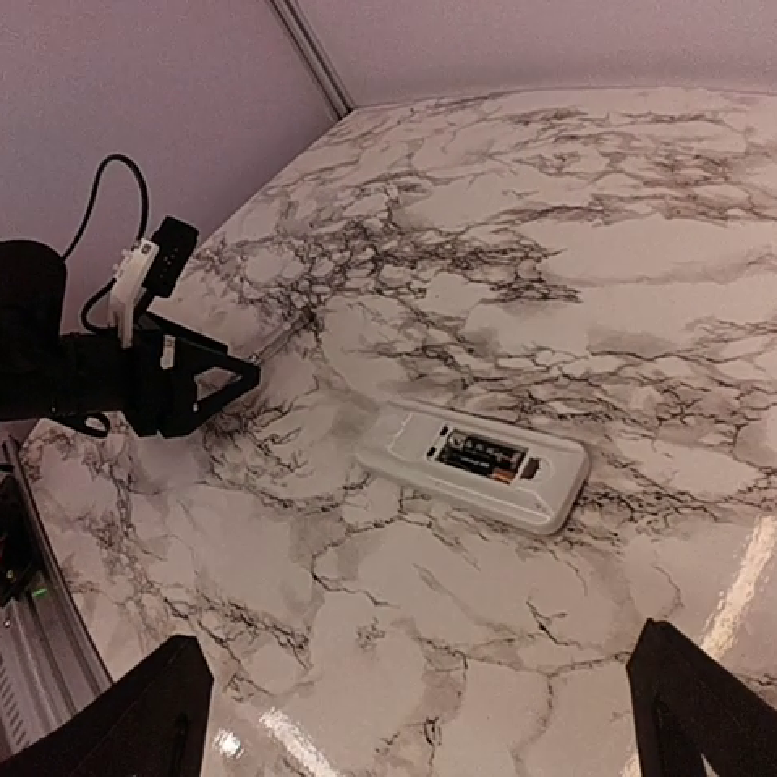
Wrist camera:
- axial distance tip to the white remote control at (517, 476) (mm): 153
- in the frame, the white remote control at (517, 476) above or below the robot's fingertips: above
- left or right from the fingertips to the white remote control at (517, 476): right
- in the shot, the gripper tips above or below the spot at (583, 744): above
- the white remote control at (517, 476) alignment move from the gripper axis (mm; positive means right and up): (49, -68)
